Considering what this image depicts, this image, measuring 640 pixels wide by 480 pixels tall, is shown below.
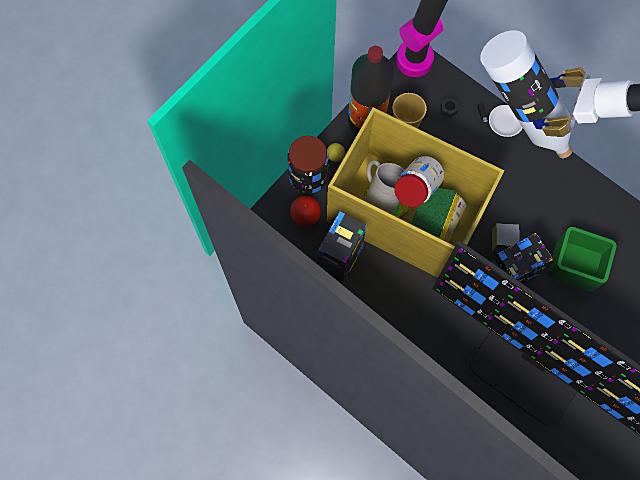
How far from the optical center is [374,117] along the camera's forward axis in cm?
176.0

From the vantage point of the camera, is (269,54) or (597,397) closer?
(597,397)

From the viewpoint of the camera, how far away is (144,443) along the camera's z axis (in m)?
2.60

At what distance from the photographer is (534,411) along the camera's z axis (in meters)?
1.76

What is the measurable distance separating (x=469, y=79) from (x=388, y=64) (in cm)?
35.4

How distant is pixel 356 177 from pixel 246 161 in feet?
2.03

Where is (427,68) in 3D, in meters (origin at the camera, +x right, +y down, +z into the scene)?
(0.255, -0.407, 1.979)

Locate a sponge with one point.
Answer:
(436,212)

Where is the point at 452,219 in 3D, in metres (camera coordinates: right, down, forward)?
(0.289, -0.045, 1.822)

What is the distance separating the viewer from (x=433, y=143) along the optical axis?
173.0 cm

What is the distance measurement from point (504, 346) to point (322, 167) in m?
0.55

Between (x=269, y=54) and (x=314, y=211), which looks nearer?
(x=314, y=211)

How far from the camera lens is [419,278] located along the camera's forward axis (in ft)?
6.08

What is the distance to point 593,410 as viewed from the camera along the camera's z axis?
176.9 centimetres

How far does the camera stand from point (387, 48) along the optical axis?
3.02 metres

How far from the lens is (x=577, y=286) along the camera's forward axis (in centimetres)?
184.3

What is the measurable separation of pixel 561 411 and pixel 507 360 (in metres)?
0.15

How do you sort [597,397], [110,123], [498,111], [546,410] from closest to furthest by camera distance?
1. [597,397]
2. [546,410]
3. [498,111]
4. [110,123]

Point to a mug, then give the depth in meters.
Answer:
(381, 191), 1.734 meters
